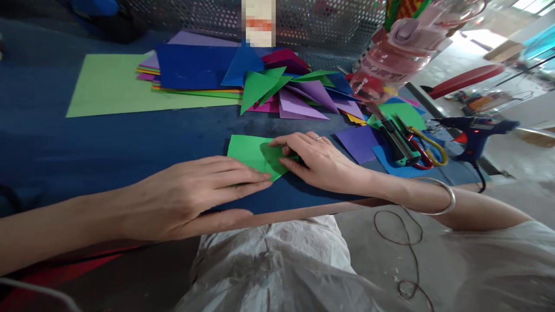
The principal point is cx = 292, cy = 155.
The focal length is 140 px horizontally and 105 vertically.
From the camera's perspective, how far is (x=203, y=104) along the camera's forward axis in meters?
0.24

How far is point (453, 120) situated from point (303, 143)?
0.35 m

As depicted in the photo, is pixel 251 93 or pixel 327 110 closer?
pixel 251 93

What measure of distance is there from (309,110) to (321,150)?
140mm

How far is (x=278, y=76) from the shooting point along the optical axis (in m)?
0.24

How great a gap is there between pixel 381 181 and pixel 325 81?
30.0 centimetres

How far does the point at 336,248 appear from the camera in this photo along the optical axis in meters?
0.34

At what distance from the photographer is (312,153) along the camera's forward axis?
0.16m

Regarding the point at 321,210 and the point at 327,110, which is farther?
the point at 327,110

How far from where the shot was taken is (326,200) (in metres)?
0.20

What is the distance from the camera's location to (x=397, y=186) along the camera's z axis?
0.530 feet

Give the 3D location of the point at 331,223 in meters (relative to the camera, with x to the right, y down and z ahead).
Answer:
(0.129, 0.300, 0.454)

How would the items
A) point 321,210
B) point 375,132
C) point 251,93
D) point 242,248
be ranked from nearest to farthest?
point 321,210, point 251,93, point 375,132, point 242,248

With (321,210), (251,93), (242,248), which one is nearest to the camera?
(321,210)

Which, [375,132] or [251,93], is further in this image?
[375,132]

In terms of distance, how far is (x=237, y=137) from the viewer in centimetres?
20.6

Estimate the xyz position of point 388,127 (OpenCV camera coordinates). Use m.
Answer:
(0.185, -0.075, 0.264)

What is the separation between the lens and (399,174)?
0.24 meters

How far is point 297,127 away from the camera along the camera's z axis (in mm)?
255

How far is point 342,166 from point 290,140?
77 mm

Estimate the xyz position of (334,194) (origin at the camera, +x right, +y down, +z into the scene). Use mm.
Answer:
(61, 75, 199)

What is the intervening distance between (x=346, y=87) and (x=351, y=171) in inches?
10.83

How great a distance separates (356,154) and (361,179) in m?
0.10
